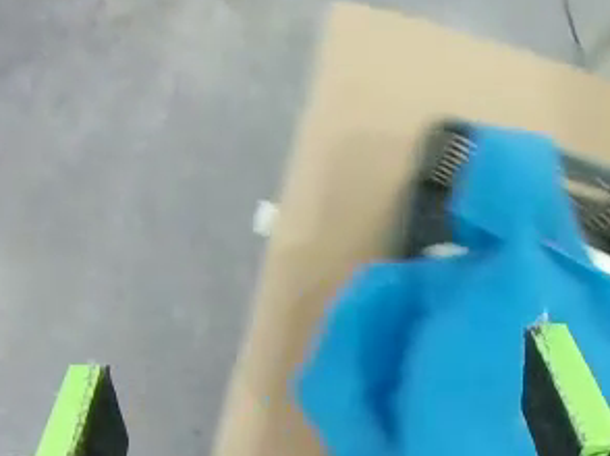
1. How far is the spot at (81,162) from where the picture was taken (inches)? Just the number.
57.3
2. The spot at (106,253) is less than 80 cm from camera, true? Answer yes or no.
no
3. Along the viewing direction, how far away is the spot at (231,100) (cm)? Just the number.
149.6
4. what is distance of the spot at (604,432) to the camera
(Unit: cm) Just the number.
10.5
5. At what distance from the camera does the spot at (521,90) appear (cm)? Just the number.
60.3
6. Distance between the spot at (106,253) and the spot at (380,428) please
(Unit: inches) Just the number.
44.0
